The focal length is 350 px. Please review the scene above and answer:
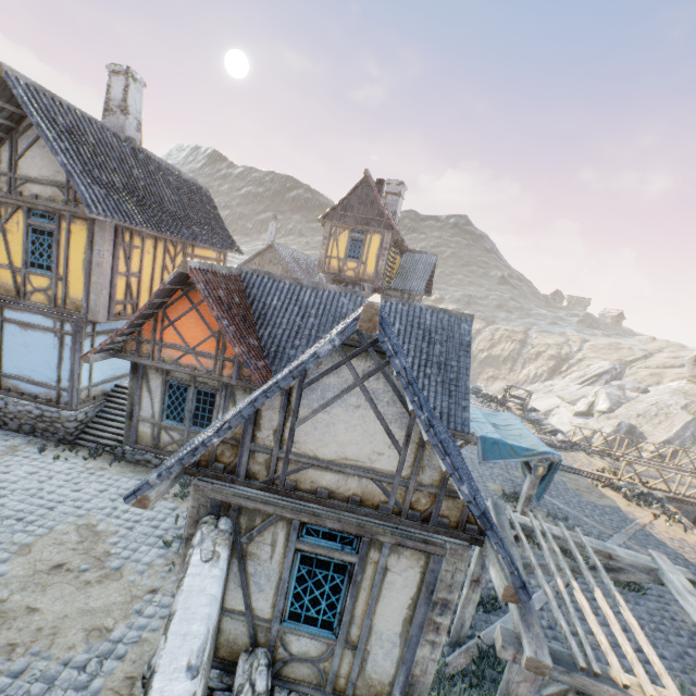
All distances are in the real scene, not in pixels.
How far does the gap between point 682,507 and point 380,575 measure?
1928cm

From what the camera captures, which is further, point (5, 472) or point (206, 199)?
point (206, 199)

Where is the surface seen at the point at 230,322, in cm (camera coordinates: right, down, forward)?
(-305, -66, 900)

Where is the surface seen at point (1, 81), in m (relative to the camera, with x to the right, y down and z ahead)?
(-8.55, -6.59, 8.59)

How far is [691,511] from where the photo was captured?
53.1ft

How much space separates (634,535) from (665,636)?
16.3 feet

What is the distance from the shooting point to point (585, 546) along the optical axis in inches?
237

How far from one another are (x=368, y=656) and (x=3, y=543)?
7716 millimetres

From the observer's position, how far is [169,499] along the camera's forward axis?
9.43 metres

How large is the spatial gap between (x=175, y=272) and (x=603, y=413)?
49.1 metres

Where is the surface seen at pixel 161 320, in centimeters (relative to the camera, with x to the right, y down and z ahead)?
(-503, -75, 939)

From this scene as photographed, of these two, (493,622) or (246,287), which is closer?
(493,622)

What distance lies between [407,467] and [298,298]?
750cm

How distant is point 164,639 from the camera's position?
337 cm

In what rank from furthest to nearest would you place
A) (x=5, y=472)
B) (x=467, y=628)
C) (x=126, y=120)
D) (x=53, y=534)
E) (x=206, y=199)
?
1. (x=206, y=199)
2. (x=126, y=120)
3. (x=5, y=472)
4. (x=53, y=534)
5. (x=467, y=628)

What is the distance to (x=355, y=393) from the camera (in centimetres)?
478

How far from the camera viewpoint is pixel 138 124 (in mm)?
13102

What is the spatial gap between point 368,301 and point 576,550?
5706mm

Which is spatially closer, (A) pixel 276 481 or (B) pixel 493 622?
(A) pixel 276 481

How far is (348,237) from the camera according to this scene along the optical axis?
68.0 feet

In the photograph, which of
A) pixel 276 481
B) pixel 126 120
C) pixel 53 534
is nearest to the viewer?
pixel 276 481

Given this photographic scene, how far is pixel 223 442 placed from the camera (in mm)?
5078

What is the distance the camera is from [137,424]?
1058 centimetres
